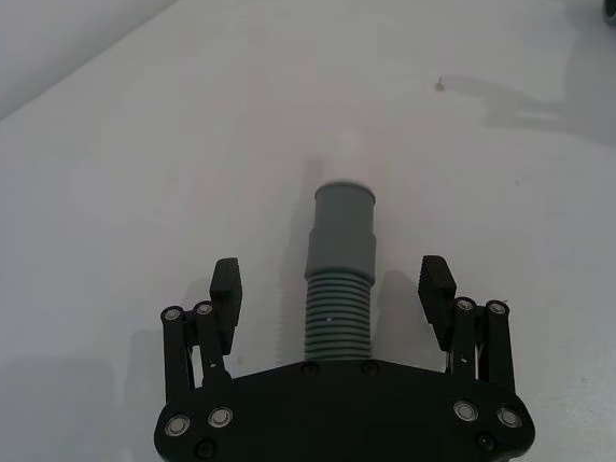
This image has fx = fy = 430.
Q: how far is it the ribbed hose at <336, 318> to the surface at <565, 29>
a) 23 centimeters
b) 13 centimeters
A: a
Q: how far is it the surface at <240, 400> to the surface at <471, 153>
a) 17 centimeters
b) 8 centimeters
A: a
Q: how far is it the surface at <298, 78> to the surface at <198, 274>
a) 7 centimeters
b) 4 centimeters
c) 2 centimeters
d) 13 centimeters
A: d
